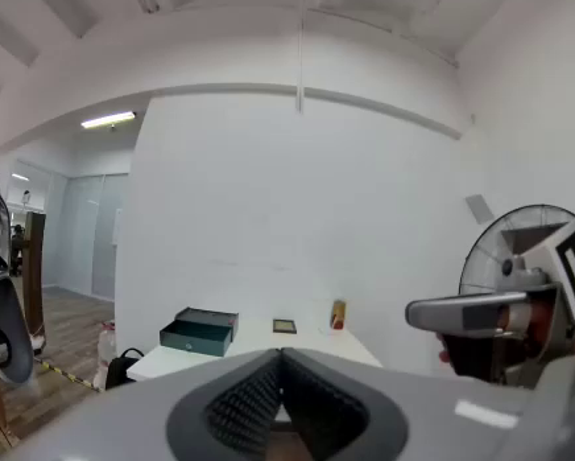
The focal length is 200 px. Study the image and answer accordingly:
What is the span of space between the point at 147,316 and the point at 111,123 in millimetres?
3263

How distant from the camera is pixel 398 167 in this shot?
113.8cm

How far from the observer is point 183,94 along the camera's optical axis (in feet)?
3.649

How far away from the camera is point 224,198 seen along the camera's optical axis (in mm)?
1036

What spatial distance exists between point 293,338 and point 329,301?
0.310 m

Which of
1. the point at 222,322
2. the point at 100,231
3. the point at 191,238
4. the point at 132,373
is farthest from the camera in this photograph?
the point at 100,231

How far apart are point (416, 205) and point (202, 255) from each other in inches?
50.11

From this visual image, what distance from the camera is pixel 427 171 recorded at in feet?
3.788

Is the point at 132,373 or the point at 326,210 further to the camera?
the point at 326,210

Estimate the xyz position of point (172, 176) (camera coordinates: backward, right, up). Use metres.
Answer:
(-1.033, -0.657, 0.327)

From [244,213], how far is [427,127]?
4.584 feet

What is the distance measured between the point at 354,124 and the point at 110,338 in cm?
214.7

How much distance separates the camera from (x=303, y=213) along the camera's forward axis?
1055 millimetres

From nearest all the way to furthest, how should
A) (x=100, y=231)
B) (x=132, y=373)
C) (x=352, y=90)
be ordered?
(x=132, y=373), (x=352, y=90), (x=100, y=231)

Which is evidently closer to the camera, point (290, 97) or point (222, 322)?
point (222, 322)

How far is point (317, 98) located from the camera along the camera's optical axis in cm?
116.1

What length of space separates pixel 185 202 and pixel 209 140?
15.42 inches

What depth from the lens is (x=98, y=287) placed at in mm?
2598

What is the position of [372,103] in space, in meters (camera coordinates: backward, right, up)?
(-1.154, 0.551, 0.827)

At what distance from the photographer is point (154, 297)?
93.5 centimetres

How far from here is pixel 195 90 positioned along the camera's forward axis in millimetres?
1102

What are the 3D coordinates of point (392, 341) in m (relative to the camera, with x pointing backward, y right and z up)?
(-0.995, 0.632, -0.637)
